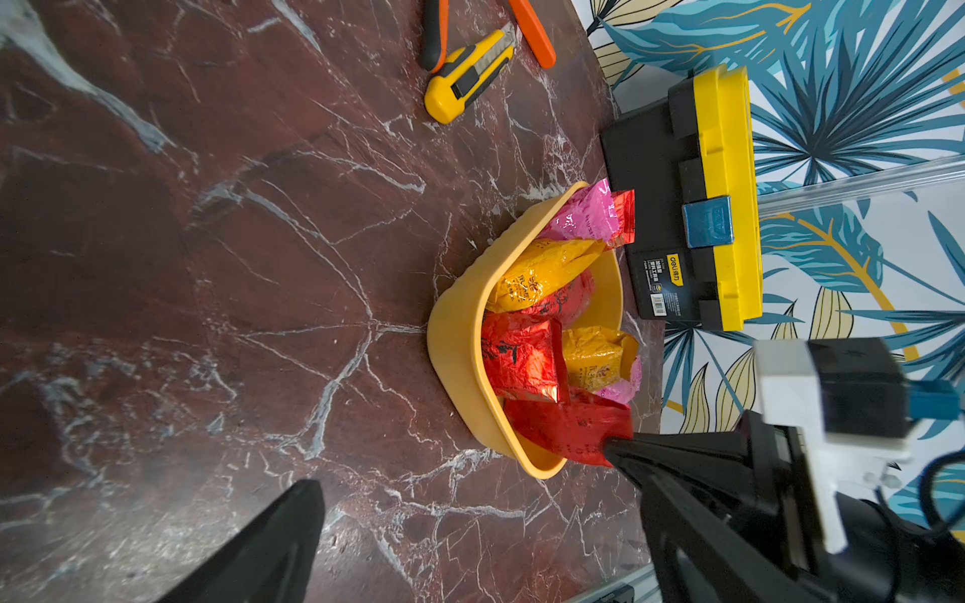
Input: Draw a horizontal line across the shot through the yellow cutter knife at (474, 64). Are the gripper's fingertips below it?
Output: yes
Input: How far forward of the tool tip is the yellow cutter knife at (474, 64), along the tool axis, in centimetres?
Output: 27.7 cm
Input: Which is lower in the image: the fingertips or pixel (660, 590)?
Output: pixel (660, 590)
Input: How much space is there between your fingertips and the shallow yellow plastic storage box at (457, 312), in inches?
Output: 5.3 in
